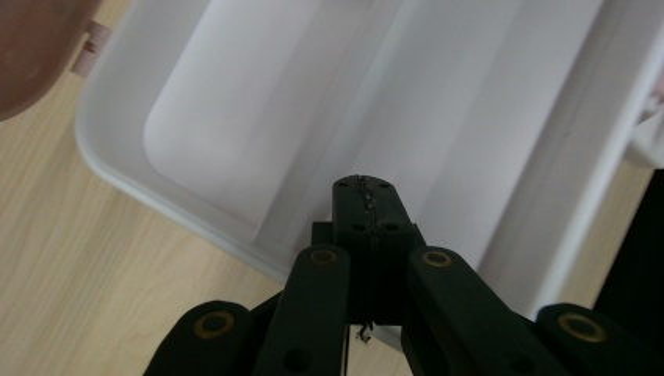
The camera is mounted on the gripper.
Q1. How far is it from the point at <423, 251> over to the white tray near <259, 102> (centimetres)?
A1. The direct distance between the point at <423, 251> and the white tray near <259, 102> works out to 9.4 cm.

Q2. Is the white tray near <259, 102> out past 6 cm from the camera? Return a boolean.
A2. true

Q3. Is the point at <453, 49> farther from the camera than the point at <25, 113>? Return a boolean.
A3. false

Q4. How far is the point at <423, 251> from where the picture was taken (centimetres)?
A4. As far as I can tell, the point at <423, 251> is 7.7 cm from the camera.

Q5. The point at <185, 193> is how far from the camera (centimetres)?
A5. From where the picture was taken, the point at <185, 193> is about 13.3 cm away.

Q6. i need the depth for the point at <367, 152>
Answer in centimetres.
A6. The camera is separated from the point at <367, 152> by 13.9 cm.

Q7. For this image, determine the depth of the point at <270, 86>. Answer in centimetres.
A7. Along the camera's viewing axis, the point at <270, 86> is 14.0 cm out.

